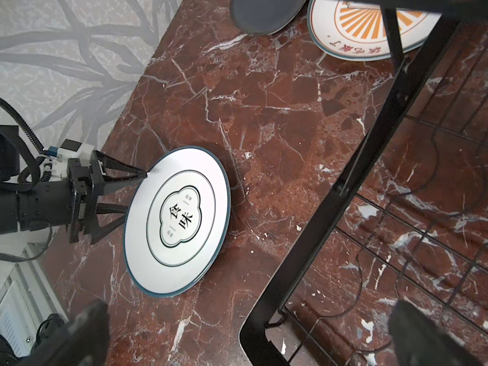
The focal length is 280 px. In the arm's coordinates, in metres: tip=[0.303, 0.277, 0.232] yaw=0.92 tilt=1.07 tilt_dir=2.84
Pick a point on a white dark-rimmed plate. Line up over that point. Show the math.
White dark-rimmed plate: pixel (177, 221)
Where the gripper would land: (369, 314)
Offset right in the picture ≈ -0.244 m
Offset up in the picture ≈ 0.114 m
Picture right, in the arm's axes = (cos(yaw), sin(yaw)) = (cos(0.92), sin(0.92)) = (0.606, 0.796)
Picture up, in the arm's axes = (-sin(yaw), cos(yaw)) = (-0.796, 0.606)
Move = offset right · picture right + offset up · picture up = -0.244 · (0.606, 0.796) + 0.114 · (-0.796, 0.606) = (-0.239, -0.125) m
Goal = tip + move = (0.303, 0.277) + (-0.239, -0.125) = (0.064, 0.152) m
Length of the move = √((-0.239)² + (-0.125)²) = 0.270 m
Lined up to begin with (within 0.02 m)? 0.270 ≥ 0.02, so no
